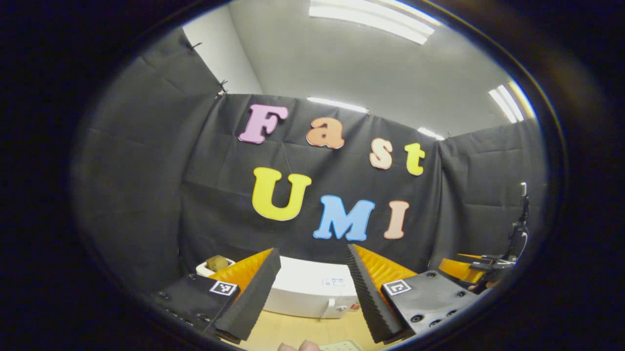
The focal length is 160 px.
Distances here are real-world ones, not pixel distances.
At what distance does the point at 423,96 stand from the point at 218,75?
342.4cm

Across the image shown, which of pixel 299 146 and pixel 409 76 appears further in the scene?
pixel 409 76

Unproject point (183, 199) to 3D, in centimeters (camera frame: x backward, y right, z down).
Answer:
(-78.7, -88.6, 15.9)

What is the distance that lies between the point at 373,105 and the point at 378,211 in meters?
2.699

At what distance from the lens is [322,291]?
438mm

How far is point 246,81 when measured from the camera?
2.341 metres

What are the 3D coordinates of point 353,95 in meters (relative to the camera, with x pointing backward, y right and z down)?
(-2.616, 0.807, -1.875)

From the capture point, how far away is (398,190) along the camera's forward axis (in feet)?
3.438

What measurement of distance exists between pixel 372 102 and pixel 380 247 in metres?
2.934

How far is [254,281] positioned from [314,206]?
0.892 meters

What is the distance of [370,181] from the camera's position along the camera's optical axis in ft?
3.382

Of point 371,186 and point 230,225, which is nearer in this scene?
point 230,225

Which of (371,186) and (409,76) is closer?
(371,186)

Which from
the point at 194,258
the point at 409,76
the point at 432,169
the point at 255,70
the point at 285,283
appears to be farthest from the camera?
the point at 255,70

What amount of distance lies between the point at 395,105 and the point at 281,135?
103.75 inches

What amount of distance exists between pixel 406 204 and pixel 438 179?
0.444m

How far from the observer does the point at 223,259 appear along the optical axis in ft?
1.961

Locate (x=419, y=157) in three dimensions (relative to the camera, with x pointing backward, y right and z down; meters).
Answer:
(-1.103, 0.910, -0.206)

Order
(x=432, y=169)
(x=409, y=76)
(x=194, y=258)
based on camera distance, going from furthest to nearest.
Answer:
(x=409, y=76), (x=432, y=169), (x=194, y=258)

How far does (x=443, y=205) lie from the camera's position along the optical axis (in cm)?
93.0

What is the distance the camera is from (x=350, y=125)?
3.567 feet

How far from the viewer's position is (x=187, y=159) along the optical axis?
0.820 m

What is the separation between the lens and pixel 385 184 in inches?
41.10
